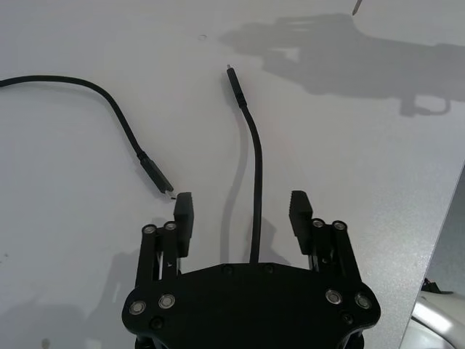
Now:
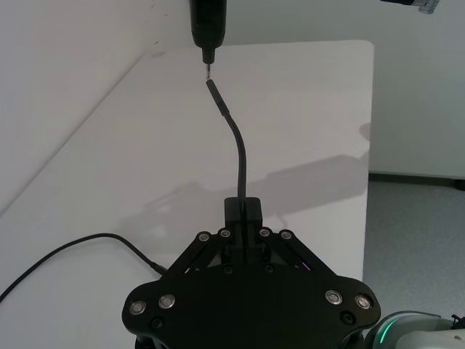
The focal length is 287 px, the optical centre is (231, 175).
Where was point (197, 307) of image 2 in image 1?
on the gripper
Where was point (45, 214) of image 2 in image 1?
[23, 16]
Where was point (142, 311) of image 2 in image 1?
on the gripper
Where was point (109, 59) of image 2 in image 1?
out of view
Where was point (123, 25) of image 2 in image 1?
out of view
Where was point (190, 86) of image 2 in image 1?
out of view
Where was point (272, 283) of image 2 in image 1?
on the gripper
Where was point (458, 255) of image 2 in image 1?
[453, 229]
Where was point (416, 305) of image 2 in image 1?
hidden
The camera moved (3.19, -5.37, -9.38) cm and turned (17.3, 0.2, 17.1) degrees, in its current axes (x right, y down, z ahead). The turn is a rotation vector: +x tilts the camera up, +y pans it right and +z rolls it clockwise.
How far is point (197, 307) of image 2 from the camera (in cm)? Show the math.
In image 1: it moves with the camera, so can't triangulate
Depth ≈ 9.9 cm
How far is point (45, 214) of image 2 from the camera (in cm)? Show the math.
In image 1: (23, 16)
Lens distortion: small
Corrected for the turn = (23, 16) rotated by (-17.3, -0.2, -17.1) degrees = (16, 175)
Parallax in y = 175 - 214 = -39 px
Pixels from centre = 175 - 175 = 0 px
Depth = (focal length * move down - pixels from centre * move ahead) / parallax = (287 * (-5.37) - 0 * (-9.38)) / (-39) = (-1541.19 - 0) / (-39) = -1541.19 / (-39) = 39.5 cm
